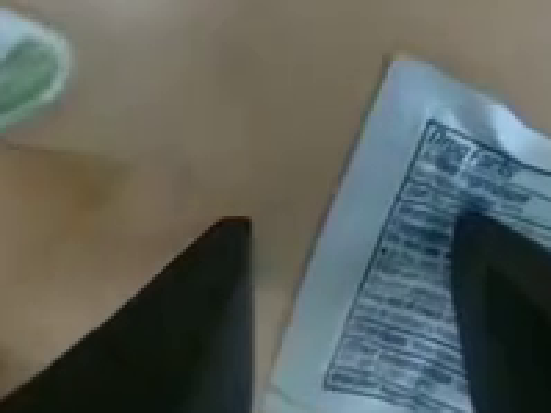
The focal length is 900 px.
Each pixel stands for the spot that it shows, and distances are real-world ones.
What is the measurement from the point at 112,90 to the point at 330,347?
4.2cm

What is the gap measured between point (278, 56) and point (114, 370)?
46 mm

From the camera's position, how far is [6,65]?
101 millimetres

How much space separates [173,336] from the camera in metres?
0.07

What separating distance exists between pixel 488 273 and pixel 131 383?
4.1 centimetres

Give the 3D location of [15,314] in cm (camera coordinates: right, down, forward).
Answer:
(-3.2, 1.3, 11.3)

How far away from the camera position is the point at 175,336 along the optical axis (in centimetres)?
7.5

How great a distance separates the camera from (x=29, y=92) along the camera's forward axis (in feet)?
0.34

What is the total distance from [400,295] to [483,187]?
0.055ft

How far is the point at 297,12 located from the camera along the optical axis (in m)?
0.10

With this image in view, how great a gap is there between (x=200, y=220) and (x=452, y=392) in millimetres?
39

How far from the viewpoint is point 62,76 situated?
0.10m

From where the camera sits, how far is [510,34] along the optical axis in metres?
0.10

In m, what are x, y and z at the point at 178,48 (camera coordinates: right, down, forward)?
(-0.011, -0.018, 0.102)

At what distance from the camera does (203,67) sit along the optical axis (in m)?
0.10

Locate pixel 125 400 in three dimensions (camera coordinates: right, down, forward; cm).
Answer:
(-1.1, 1.3, 6.5)

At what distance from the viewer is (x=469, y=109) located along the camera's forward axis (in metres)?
0.10
